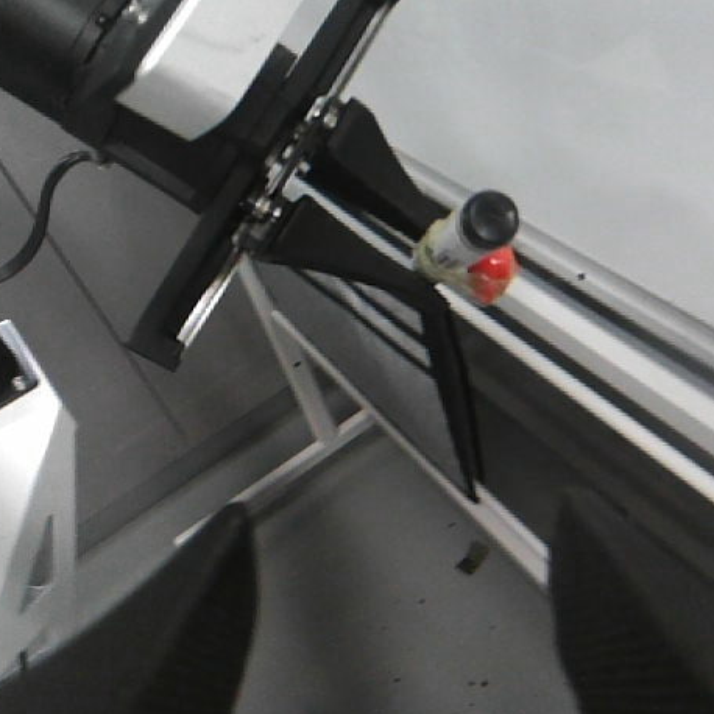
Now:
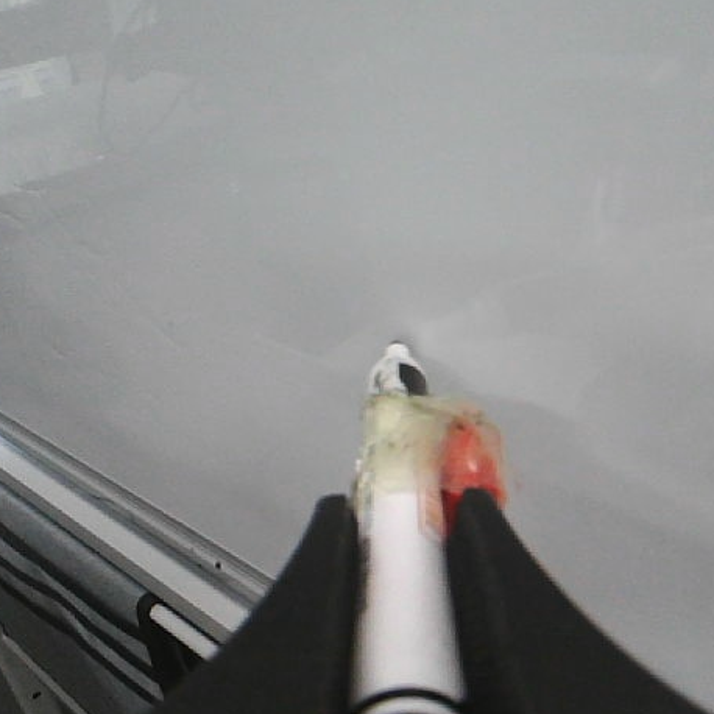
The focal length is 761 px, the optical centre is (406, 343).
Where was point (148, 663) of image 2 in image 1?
[419, 330]
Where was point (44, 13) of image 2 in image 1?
out of view
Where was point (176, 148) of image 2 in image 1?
out of view
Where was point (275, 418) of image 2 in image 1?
[617, 66]
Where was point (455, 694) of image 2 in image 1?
moved
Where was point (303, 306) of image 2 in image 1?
out of view
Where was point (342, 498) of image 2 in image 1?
on the gripper
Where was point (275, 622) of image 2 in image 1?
on the gripper
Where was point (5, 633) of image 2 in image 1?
[277, 308]
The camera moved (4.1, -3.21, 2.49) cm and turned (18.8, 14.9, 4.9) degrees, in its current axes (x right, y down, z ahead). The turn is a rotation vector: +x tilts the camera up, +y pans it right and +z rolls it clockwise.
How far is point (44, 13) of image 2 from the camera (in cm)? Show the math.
Same point in image 1: out of view, so can't triangulate
Depth by eye: about 24.9 cm
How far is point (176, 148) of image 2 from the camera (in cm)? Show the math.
Same point in image 1: out of view, so can't triangulate
Depth by eye: about 23.1 cm
